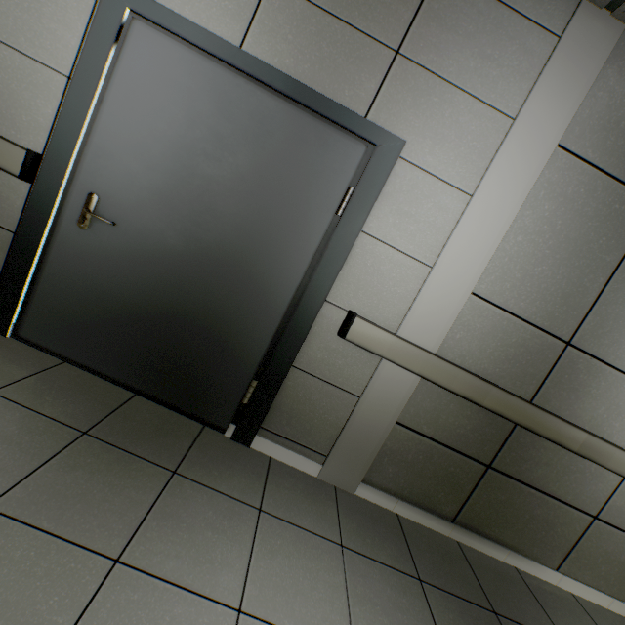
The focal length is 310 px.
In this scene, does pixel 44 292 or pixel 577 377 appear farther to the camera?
pixel 577 377

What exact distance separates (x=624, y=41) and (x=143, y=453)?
3.57m

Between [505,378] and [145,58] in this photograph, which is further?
[505,378]

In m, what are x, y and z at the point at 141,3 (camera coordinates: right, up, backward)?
(-0.95, 1.71, -1.73)

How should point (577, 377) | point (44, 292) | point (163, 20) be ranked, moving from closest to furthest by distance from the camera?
point (163, 20)
point (44, 292)
point (577, 377)

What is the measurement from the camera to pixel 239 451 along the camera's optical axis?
2055mm

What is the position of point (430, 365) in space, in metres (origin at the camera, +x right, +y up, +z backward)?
(0.77, -0.35, -2.04)

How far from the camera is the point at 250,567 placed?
138 cm

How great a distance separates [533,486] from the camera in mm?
2240

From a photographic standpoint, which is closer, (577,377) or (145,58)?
(145,58)

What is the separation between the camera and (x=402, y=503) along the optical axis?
7.32 ft

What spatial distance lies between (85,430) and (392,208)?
212 centimetres

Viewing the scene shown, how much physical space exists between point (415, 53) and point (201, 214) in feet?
5.11

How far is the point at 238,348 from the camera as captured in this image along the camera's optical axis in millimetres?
2041

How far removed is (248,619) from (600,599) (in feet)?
9.43

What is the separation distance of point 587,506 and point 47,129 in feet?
14.3

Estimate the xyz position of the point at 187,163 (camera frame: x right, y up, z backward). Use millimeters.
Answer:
(-744, 889, -1866)

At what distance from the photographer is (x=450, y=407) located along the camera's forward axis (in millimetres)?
2143

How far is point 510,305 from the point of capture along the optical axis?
2.04 metres

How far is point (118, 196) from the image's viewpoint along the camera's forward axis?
6.21ft

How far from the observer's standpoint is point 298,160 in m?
1.87

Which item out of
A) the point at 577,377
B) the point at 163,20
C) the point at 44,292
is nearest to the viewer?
the point at 163,20

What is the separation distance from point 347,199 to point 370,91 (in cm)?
63
